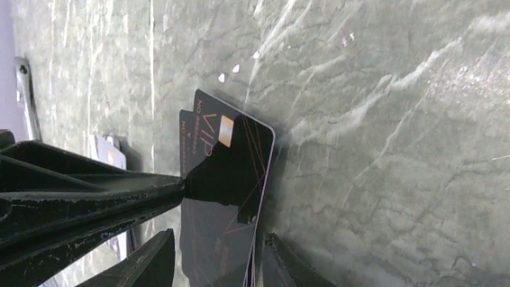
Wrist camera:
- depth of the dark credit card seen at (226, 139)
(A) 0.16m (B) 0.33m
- A
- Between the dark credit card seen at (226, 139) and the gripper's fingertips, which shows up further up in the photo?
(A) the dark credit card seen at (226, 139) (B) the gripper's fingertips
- A
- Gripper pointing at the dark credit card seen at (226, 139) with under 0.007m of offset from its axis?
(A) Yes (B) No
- B
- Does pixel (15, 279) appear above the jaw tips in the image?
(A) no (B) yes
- A
